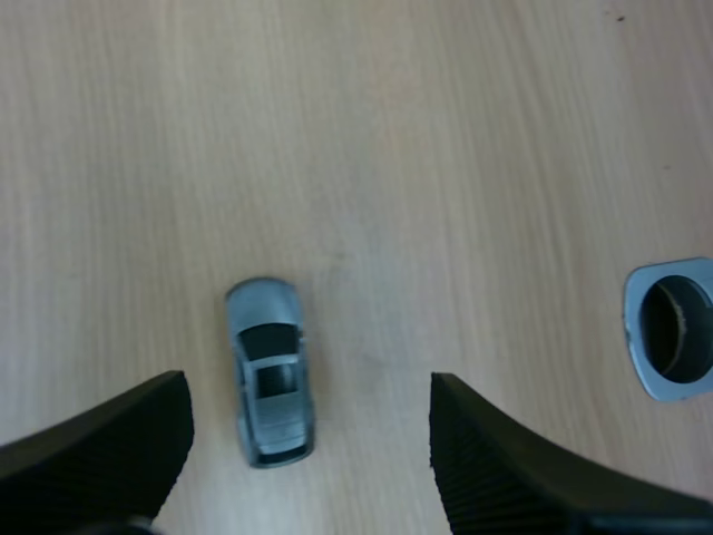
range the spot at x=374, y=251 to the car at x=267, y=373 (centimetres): 6.8
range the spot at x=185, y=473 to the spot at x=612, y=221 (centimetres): 22.5
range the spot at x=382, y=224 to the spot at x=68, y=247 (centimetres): 12.0
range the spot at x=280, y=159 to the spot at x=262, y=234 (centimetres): 3.2
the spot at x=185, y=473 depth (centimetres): 15.7
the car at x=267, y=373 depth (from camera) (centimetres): 14.8
